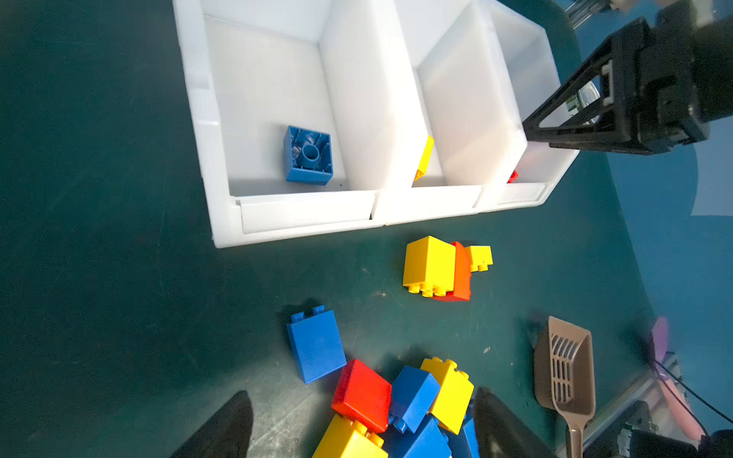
### If a robot sorting these two by position mixed up its rule and ordered them right-to-left instead of left-to-right, which comes first, the yellow lego located at (431,255) or the blue brick located at (317,347)?
The yellow lego

### Which of the yellow lego located at (431,255) or the blue brick located at (317,347) could be slid left, as the camera sees it, without getting any closer to the other?
The blue brick

